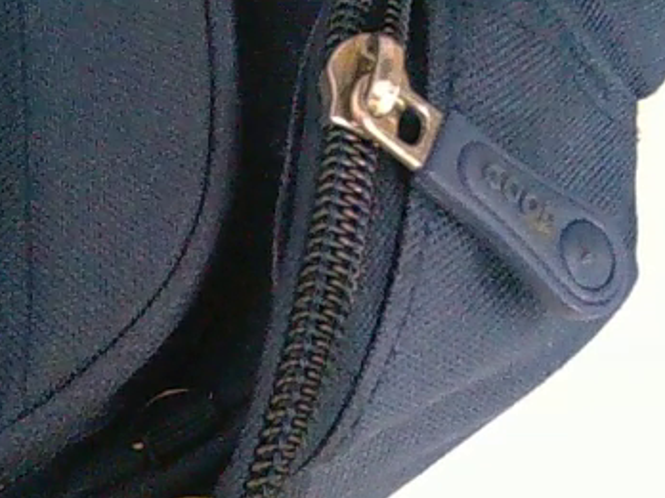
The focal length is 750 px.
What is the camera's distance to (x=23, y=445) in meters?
0.082

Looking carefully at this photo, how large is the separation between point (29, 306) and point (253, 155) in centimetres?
3.7

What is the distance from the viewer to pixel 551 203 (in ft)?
0.293

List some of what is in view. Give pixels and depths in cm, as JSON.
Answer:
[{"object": "single silver zipper slider", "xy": [375, 105], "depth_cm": 8.1}]

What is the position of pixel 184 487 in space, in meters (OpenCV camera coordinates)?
(-0.019, 0.031, 0.096)

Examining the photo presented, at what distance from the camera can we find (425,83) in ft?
0.289

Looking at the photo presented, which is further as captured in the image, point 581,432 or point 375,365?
point 581,432

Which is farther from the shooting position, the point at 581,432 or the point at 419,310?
the point at 581,432

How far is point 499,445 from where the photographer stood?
0.588 feet

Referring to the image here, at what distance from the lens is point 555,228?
0.089m

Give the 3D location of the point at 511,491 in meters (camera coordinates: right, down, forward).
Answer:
(0.040, 0.055, 0.176)

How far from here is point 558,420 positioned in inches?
7.26

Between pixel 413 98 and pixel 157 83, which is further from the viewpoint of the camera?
pixel 157 83

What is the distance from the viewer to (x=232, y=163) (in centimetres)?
10.1

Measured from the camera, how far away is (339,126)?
0.081 meters

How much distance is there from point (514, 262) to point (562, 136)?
0.023 m

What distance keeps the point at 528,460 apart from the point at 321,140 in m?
0.123

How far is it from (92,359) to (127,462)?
17 mm
